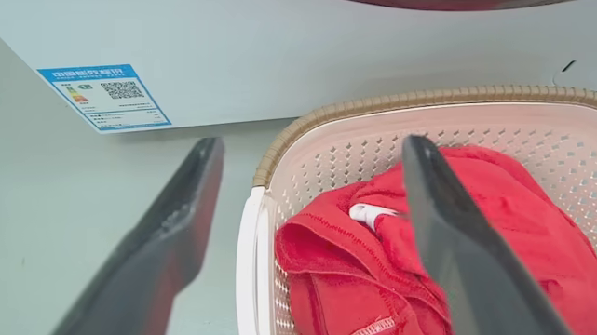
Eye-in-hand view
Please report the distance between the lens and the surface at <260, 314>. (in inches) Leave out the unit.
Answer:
12
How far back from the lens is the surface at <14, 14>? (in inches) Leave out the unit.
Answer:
11
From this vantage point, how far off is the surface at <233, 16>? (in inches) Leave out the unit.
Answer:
12
